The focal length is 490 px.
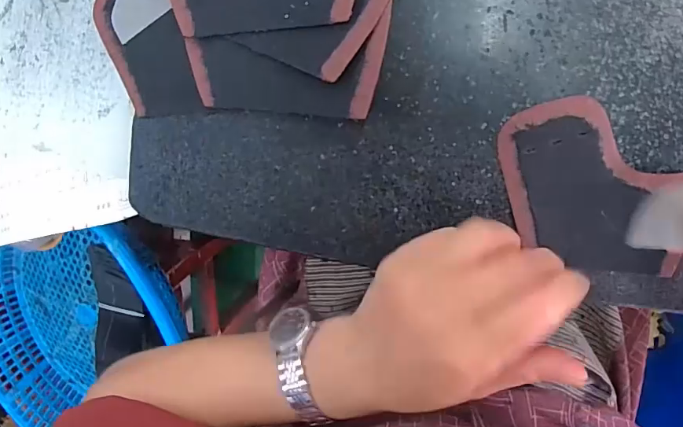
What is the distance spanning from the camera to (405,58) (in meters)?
0.242

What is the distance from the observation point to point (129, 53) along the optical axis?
25.5cm

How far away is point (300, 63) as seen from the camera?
234mm

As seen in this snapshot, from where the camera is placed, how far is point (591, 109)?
0.228m

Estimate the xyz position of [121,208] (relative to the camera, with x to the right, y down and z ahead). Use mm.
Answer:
(-155, -2, 314)

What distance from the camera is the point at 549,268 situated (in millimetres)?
186

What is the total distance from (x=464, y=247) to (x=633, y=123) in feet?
0.429

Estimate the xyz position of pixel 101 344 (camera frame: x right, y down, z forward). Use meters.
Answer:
(-0.339, 0.177, 0.593)

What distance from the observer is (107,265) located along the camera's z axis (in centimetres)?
57.3

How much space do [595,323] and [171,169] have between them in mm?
349

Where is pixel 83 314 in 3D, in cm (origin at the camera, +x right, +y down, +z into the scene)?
(-41.6, 15.8, 67.6)

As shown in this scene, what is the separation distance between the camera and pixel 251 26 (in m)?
0.238

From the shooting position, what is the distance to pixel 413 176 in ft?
0.849

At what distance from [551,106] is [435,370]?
14.8cm

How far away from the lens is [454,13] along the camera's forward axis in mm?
232
